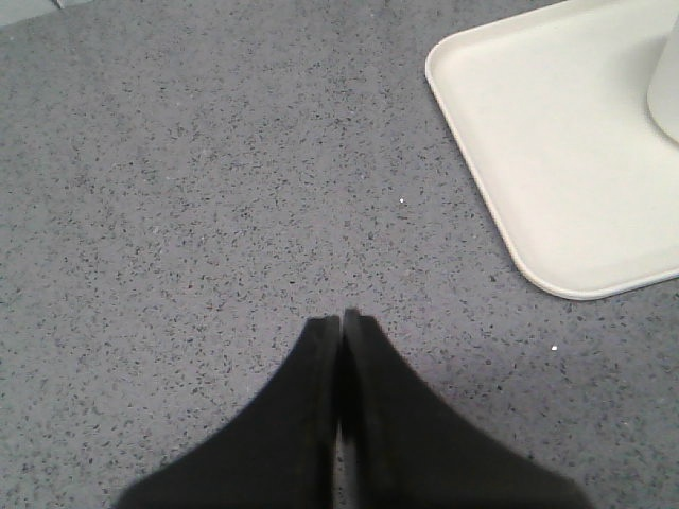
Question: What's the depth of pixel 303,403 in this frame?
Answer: 80 mm

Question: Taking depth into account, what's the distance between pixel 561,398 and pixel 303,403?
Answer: 217 mm

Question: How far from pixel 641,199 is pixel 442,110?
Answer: 130 mm

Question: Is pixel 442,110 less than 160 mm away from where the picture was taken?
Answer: Nope

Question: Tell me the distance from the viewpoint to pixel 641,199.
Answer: 302 mm

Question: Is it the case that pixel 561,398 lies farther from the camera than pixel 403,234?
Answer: Nope

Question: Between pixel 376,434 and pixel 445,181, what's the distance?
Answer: 276 mm

